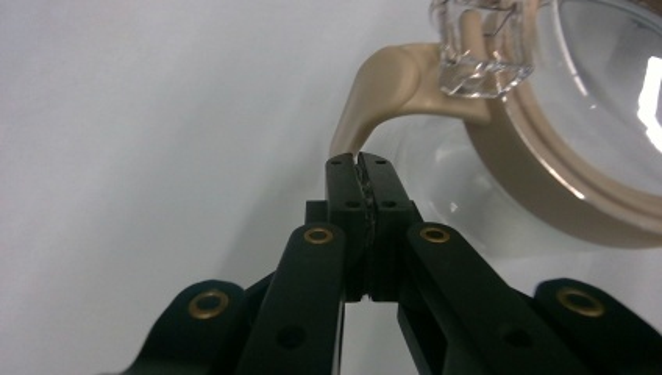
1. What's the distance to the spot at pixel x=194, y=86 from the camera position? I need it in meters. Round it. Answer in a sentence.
Looking through the camera, the spot at pixel x=194, y=86 is about 0.17 m away.
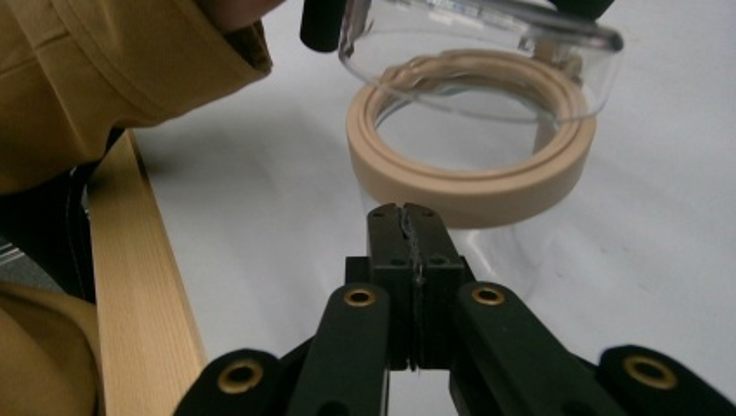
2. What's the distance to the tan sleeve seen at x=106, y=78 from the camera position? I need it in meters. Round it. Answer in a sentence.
Looking through the camera, the tan sleeve seen at x=106, y=78 is about 0.20 m away.
